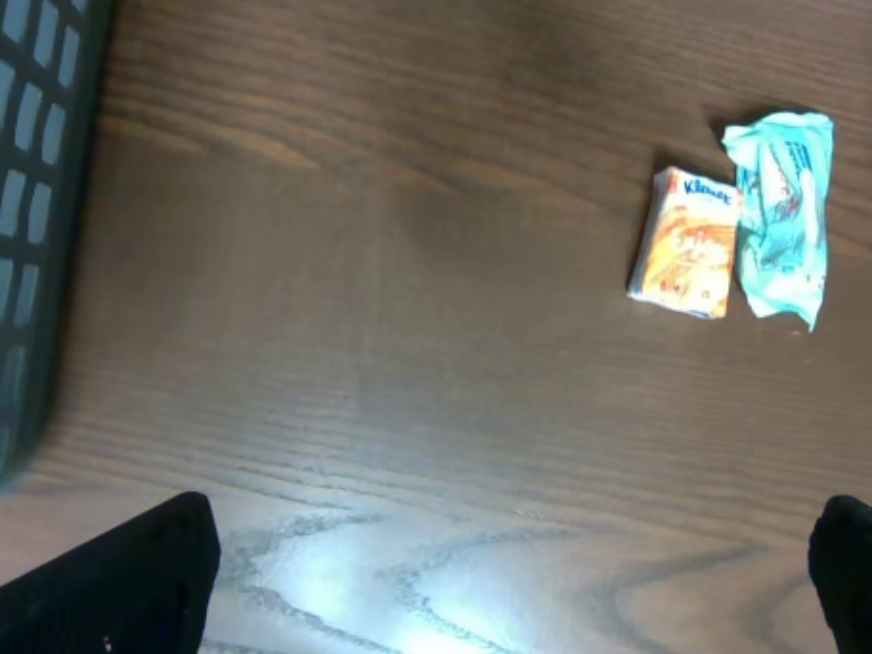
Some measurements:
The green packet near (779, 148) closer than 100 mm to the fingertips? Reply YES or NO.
NO
